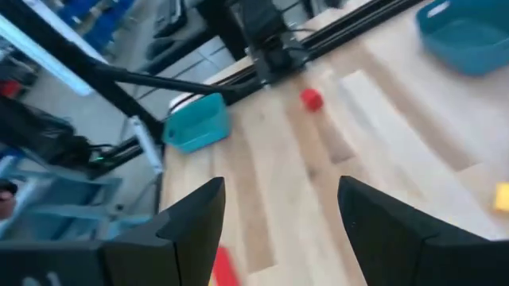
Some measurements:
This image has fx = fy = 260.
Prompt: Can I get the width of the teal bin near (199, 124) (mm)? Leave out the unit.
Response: 175

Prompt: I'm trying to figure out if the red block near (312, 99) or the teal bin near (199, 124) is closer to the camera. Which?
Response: red block

